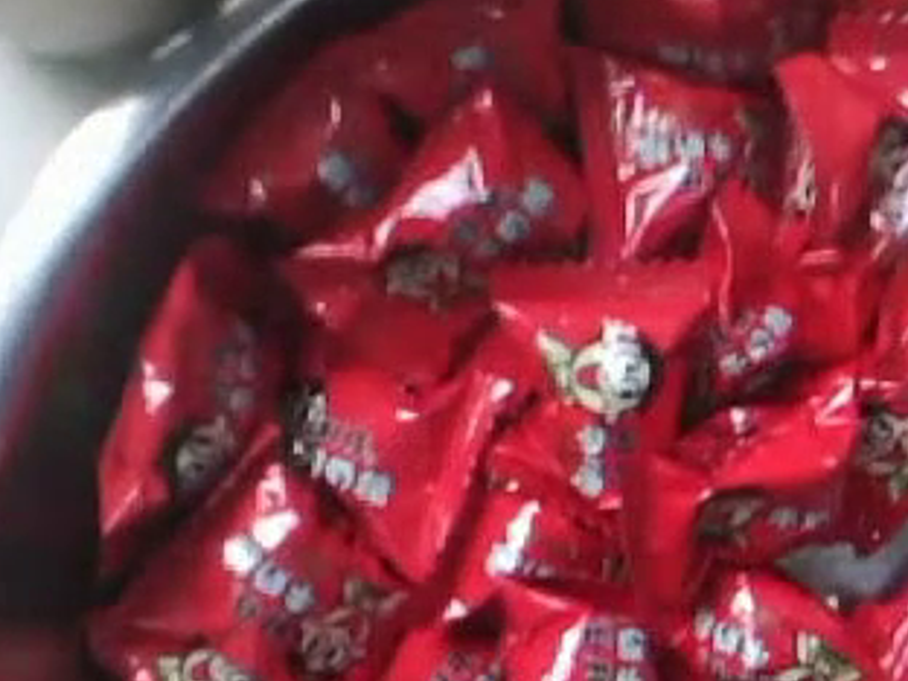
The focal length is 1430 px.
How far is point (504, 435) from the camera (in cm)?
19.6
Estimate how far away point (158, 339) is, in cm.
18.4
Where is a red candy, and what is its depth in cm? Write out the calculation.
Pixel: (205, 385)
Edge pixels: (148, 534), (250, 264)
Apparent size = √((250 - 148)² + (534 - 264)²) = 289 px
True size ≈ 3.8 cm
Depth = focal length × true size / apparent size = 1430 × 3.8 / 289 = 18.8 cm
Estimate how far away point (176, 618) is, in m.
0.191
